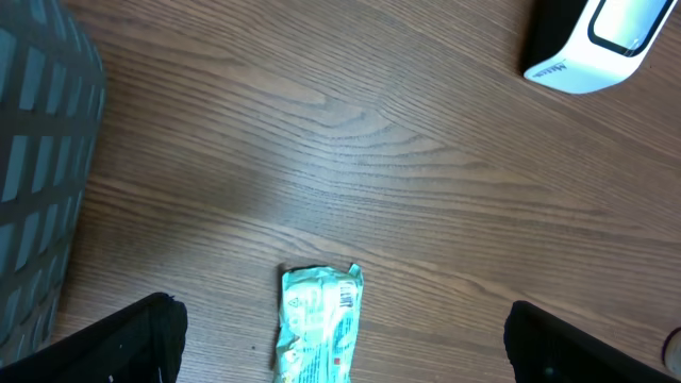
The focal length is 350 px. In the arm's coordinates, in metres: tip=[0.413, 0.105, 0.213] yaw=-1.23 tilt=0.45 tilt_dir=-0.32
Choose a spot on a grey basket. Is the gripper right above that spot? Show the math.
Grey basket: at (53, 79)
Going straight down, the gripper lands at: (268, 205)
Error right in the image: about -0.102 m
Error up in the image: about 0.075 m
Image right, in the arm's axes = (cos(yaw), sin(yaw)) = (cos(-1.23), sin(-1.23)) = (0.334, -0.942)
Image up, in the arm's axes = (-sin(yaw), cos(yaw)) = (0.942, 0.334)
Move = error right * image right + error up * image up = -0.102 * (0.334, -0.942) + 0.075 * (0.942, 0.334) = (0.037, 0.121) m
Target = tip + move = (0.413, 0.105) + (0.037, 0.121) = (0.450, 0.226) m
Length of the move = sqrt(0.037^2 + 0.121^2) = 0.127 m
Lined up (within 0.02 m)? 0.127 >= 0.02, so no
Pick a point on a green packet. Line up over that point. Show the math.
Green packet: at (320, 288)
Going straight down, the gripper lands at: (268, 205)
Error right in the image: about 0.042 m
Error up in the image: about -0.072 m
Image right, in the arm's axes = (cos(yaw), sin(yaw)) = (cos(-1.23), sin(-1.23)) = (0.334, -0.942)
Image up, in the arm's axes = (-sin(yaw), cos(yaw)) = (0.942, 0.334)
Move = error right * image right + error up * image up = 0.042 * (0.334, -0.942) + (-0.072) * (0.942, 0.334) = (-0.054, -0.064) m
Target = tip + move = (0.413, 0.105) + (-0.054, -0.064) = (0.359, 0.041) m
Length of the move = sqrt((-0.054)^2 + (-0.064)^2) = 0.084 m
Lined up before moving (within 0.02 m)? 0.084 >= 0.02, so no
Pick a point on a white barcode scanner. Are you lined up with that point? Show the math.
White barcode scanner: at (594, 36)
Going straight down, the gripper lands at: (268, 205)
Error right in the image: about 0.275 m
Error up in the image: about 0.152 m
Image right, in the arm's axes = (cos(yaw), sin(yaw)) = (cos(-1.23), sin(-1.23)) = (0.334, -0.942)
Image up, in the arm's axes = (-sin(yaw), cos(yaw)) = (0.942, 0.334)
Move = error right * image right + error up * image up = 0.275 * (0.334, -0.942) + 0.152 * (0.942, 0.334) = (0.235, -0.208) m
Target = tip + move = (0.413, 0.105) + (0.235, -0.208) = (0.648, -0.103) m
Length of the move = sqrt(0.235^2 + (-0.208)^2) = 0.314 m
Lined up (within 0.02 m)? 0.314 >= 0.02, so no
